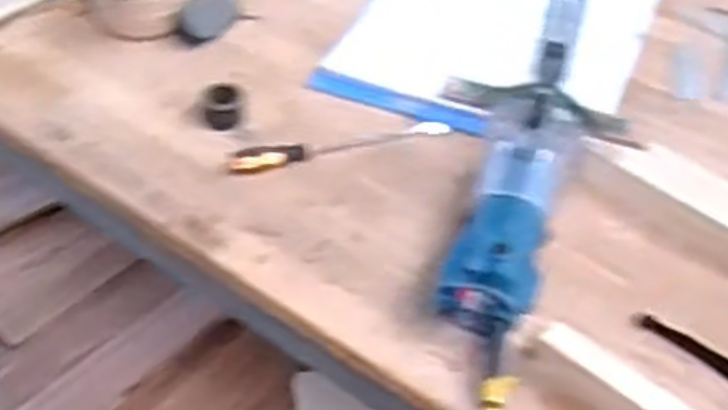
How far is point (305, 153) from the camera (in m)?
1.012
